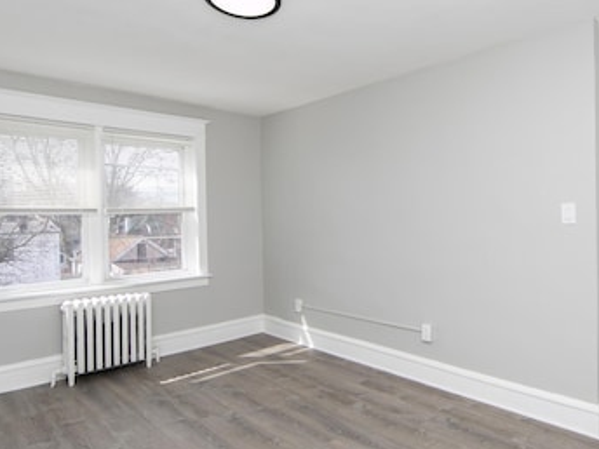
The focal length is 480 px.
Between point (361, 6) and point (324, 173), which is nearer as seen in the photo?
point (361, 6)

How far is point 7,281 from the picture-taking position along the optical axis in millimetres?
3927

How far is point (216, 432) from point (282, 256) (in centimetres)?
225

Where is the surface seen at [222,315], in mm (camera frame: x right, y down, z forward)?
(-732, 908, 4917)

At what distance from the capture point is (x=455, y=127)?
326 centimetres

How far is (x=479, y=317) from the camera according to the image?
124 inches

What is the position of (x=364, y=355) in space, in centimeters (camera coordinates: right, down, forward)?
(58, 111, 404)

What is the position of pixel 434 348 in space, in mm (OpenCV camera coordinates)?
(1023, 924, 3474)

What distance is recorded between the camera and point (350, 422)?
2964 mm

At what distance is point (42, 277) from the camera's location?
4062 mm

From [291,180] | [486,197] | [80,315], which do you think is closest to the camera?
[486,197]

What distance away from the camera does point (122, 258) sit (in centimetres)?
443

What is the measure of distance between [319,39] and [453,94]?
40.6 inches

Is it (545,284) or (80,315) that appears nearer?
(545,284)

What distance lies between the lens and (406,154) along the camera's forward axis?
11.9 ft

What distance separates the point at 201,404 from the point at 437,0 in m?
2.91

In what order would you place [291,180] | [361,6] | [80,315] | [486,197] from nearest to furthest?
[361,6] → [486,197] → [80,315] → [291,180]

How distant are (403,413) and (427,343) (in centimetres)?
66

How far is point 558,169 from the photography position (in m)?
2.68

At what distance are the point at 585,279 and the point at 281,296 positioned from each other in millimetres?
3054

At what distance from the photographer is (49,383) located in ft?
12.9

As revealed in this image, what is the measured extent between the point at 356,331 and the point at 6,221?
2.86 m

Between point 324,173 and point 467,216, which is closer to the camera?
point 467,216
